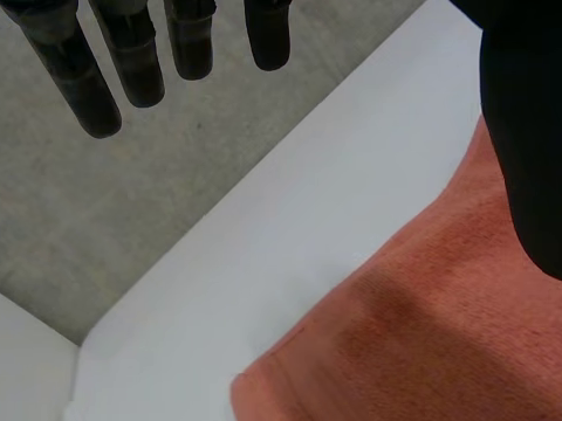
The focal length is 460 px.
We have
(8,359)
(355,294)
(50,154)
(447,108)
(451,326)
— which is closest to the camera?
(451,326)

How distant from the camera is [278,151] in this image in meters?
0.677

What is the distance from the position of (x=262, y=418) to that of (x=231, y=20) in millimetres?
540

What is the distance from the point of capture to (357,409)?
23.8 centimetres

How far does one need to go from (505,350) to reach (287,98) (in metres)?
0.550

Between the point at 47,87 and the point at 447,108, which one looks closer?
the point at 447,108

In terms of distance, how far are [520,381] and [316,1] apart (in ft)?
2.022

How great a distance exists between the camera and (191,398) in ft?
1.164

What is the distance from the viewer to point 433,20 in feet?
2.063

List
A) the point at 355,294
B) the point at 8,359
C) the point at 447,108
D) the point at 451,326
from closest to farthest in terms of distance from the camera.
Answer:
the point at 451,326
the point at 355,294
the point at 447,108
the point at 8,359

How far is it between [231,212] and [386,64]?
28.6 cm

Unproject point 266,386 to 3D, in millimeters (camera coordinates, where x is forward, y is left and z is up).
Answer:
(299, 10, -117)

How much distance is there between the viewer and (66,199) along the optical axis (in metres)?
0.630

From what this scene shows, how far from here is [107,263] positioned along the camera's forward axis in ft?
2.191

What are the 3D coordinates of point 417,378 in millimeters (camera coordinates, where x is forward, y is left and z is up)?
(227, -69, -85)

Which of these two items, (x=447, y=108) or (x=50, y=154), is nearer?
(x=447, y=108)

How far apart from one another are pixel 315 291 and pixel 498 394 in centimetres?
17.0

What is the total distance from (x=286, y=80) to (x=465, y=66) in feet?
0.969

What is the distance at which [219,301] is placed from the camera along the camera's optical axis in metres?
0.446

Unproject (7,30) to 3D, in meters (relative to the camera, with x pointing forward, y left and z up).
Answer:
(0.566, 0.331, 0.218)

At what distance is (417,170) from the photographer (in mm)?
376

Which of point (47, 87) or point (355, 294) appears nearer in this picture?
point (355, 294)

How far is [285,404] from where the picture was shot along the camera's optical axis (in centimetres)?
27.7
